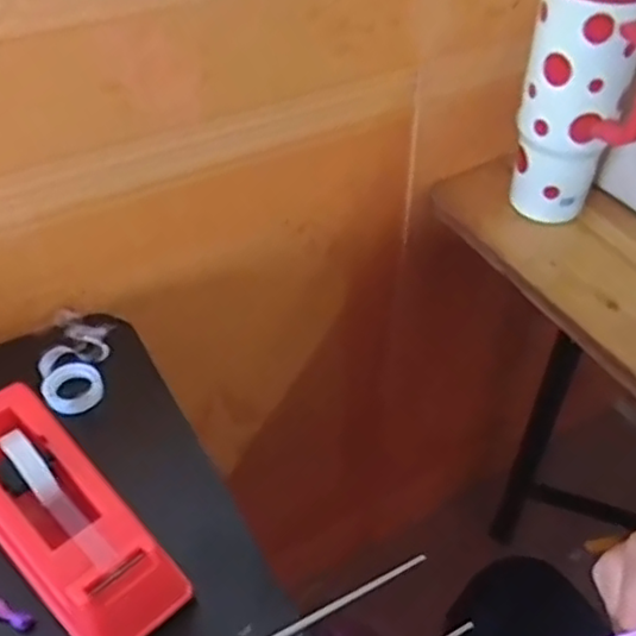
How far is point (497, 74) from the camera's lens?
0.716 m

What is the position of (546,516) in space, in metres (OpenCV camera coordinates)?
(0.403, 0.351, 1.220)

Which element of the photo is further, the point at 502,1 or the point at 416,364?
the point at 416,364

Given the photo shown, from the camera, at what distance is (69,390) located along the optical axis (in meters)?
0.518

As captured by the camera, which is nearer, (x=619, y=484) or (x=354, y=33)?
(x=354, y=33)

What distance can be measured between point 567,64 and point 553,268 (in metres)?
0.171

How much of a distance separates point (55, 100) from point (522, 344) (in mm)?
644

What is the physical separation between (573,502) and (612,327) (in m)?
0.642

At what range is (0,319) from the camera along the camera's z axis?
0.575 meters

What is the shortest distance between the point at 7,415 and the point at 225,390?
383 millimetres

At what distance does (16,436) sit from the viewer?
0.390m

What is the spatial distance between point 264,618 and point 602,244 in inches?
18.46

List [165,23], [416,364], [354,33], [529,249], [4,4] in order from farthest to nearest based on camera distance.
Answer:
[416,364]
[529,249]
[354,33]
[165,23]
[4,4]

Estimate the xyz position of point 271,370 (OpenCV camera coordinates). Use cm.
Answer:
(-4.9, 5.9, 79.4)

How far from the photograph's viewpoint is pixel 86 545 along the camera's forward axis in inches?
14.09

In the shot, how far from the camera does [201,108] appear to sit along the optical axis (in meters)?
0.586

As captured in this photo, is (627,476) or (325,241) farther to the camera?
(627,476)

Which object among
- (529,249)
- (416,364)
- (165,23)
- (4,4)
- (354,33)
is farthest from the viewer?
(416,364)

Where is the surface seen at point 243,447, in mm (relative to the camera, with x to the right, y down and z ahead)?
(-83, 149, 822)

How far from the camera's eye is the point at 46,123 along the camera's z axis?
507mm

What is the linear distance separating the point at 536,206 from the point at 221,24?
32.1 centimetres

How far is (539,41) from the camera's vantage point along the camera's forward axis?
585mm

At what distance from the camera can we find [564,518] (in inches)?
47.34
